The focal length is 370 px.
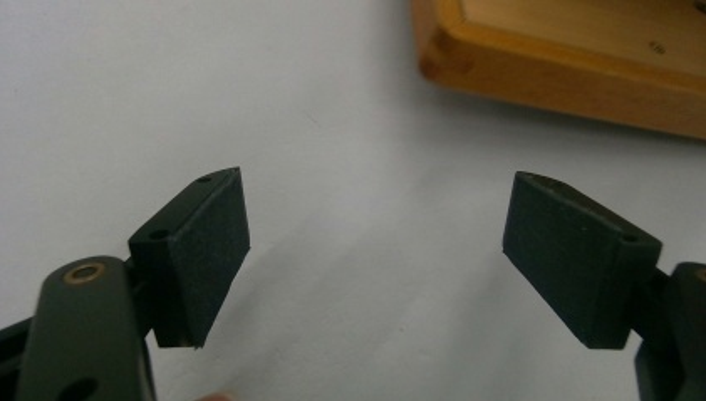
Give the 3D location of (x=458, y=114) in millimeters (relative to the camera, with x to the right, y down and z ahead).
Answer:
(46, -37, 159)

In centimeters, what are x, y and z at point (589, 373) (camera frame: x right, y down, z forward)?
(7.5, 5.5, 11.4)

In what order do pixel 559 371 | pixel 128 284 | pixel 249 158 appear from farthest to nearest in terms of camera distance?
pixel 249 158 → pixel 559 371 → pixel 128 284

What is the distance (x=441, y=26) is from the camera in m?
0.104

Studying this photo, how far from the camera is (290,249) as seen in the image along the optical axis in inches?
4.94

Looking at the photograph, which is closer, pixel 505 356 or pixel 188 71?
pixel 505 356

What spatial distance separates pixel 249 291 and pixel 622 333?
0.099 meters

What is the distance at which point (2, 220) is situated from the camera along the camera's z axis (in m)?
0.122

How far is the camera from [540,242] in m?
0.088

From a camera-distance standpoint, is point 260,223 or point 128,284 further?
point 260,223

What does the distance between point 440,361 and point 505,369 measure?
0.068ft

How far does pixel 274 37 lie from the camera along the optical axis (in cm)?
17.3

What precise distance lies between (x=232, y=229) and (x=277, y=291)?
0.035 m

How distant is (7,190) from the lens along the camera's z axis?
0.127 metres

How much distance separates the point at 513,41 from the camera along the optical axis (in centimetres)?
10.9

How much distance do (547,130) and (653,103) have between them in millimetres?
37

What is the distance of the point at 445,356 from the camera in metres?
0.113

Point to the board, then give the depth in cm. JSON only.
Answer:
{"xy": [574, 79], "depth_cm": 11.7}
